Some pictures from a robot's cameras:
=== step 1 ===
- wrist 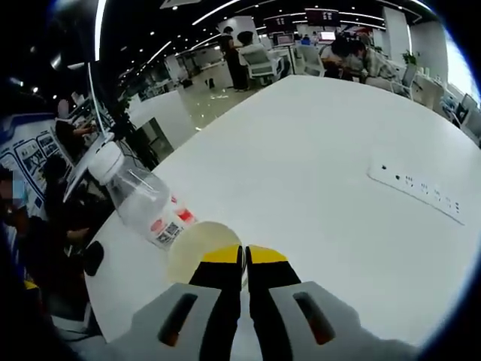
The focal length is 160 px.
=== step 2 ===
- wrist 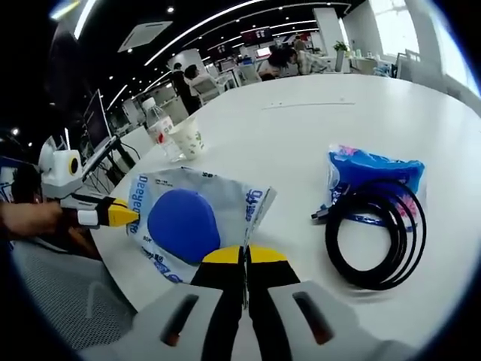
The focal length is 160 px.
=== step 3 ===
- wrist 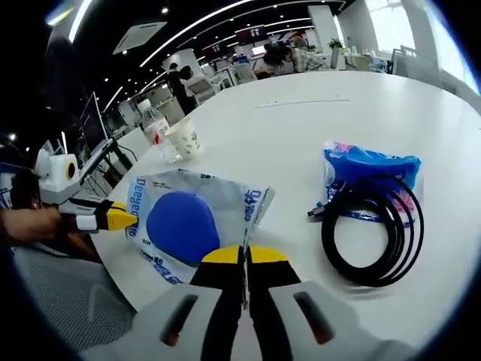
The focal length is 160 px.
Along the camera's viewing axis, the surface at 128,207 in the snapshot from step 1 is 10.8 cm out.
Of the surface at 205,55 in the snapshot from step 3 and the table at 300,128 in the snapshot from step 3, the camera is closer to the table at 300,128 in the snapshot from step 3.
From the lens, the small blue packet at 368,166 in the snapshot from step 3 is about 13.7 cm away.
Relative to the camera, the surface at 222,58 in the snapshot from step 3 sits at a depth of 290.2 cm.
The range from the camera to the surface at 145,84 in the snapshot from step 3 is 425.0 cm.
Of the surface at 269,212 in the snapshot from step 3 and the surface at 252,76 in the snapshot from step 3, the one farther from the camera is the surface at 252,76 in the snapshot from step 3.
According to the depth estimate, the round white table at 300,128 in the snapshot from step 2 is 31.3 cm from the camera.
